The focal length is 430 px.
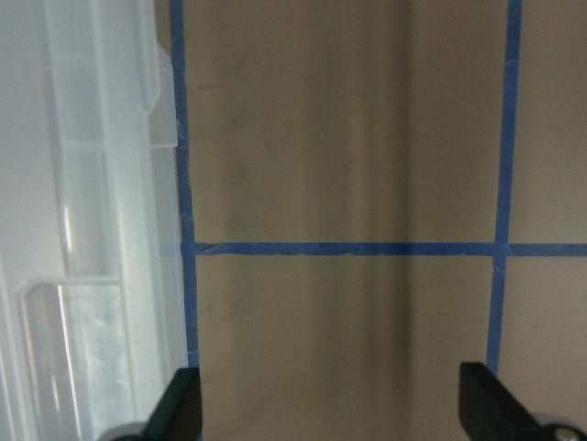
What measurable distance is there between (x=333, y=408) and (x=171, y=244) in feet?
0.600

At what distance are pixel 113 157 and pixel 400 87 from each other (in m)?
0.214

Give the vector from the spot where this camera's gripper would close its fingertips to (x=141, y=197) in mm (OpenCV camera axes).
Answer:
(-72, -66, 6)

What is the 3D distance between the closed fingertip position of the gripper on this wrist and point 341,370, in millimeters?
190

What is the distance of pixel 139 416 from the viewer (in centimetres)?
17.6

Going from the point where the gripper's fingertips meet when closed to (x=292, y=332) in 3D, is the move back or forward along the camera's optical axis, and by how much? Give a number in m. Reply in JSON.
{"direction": "forward", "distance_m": 0.174}

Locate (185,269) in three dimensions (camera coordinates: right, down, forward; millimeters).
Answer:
(-84, 38, 328)

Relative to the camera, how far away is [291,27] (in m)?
0.299

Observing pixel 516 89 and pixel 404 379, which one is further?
pixel 404 379

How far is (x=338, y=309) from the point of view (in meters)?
0.330

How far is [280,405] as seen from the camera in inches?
13.58

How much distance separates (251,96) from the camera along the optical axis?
30.7cm

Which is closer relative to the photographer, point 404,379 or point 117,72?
point 117,72

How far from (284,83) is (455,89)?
12.1cm

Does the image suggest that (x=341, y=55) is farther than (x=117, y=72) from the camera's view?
Yes

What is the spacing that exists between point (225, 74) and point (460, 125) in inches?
6.79

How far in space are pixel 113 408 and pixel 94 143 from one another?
11.1 centimetres

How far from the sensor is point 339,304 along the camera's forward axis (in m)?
0.330

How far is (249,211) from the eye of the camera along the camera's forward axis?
32.0 centimetres

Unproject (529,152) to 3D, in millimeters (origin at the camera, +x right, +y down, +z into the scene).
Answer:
(169, -49, 307)

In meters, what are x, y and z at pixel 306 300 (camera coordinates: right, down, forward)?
(0.009, 0.062, 0.330)

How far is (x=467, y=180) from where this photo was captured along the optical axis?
31.2 cm

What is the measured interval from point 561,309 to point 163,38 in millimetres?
357

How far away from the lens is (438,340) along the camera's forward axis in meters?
0.332

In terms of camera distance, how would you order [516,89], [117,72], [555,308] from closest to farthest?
[117,72] → [516,89] → [555,308]

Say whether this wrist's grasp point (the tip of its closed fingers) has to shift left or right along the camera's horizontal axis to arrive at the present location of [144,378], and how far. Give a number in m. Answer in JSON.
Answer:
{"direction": "left", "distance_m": 0.073}

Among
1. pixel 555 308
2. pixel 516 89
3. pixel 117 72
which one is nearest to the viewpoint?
pixel 117 72
